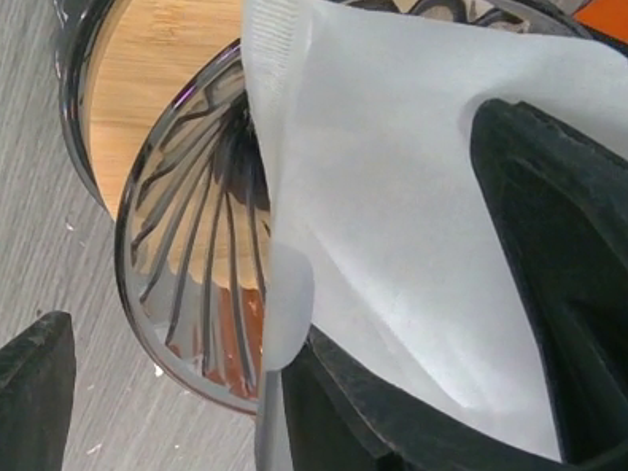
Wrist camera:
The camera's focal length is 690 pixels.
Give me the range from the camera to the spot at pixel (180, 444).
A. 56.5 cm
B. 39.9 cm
B

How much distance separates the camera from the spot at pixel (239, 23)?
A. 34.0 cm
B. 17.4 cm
B

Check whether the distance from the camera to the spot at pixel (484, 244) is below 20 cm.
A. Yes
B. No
A

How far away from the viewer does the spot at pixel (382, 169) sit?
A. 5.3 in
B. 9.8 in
A

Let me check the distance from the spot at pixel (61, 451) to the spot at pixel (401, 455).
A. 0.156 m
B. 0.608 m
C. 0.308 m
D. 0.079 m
D

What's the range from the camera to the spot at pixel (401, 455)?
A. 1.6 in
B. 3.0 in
B

